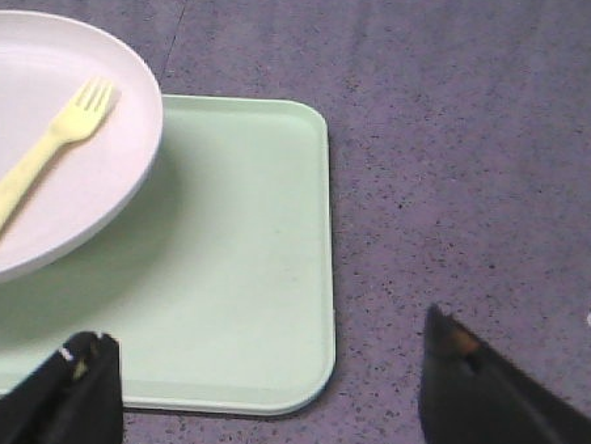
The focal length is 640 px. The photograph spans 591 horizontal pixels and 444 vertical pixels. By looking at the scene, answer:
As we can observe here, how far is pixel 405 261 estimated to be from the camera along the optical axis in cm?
40.0

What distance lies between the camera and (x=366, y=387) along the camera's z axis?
0.34m

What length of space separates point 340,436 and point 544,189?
24.0 centimetres

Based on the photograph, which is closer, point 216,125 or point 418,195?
point 418,195

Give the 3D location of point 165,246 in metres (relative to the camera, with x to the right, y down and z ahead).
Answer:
(-0.080, 0.015, 0.394)

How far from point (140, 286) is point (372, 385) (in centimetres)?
14.1

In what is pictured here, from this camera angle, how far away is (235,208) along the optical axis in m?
0.42

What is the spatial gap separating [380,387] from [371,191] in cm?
15.2

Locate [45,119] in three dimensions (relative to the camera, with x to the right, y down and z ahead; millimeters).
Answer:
(-170, -69, 428)

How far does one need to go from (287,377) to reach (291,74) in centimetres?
30.3

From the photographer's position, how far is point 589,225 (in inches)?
16.93

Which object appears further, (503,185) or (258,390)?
(503,185)

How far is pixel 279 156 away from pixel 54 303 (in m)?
0.19

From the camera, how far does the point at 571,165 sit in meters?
0.48

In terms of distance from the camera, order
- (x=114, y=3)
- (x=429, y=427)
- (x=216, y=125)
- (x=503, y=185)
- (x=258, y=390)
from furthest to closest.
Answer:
(x=114, y=3) → (x=216, y=125) → (x=503, y=185) → (x=258, y=390) → (x=429, y=427)

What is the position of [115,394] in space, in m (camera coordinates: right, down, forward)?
(-0.031, 0.030, 0.112)

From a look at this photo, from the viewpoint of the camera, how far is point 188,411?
0.32 metres

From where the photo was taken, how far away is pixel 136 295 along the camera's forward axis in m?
0.37

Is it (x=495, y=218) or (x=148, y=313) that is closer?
(x=148, y=313)

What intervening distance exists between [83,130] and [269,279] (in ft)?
0.53

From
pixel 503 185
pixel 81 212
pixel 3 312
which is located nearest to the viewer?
pixel 3 312

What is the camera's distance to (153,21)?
0.61 m

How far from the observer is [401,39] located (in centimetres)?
60.4
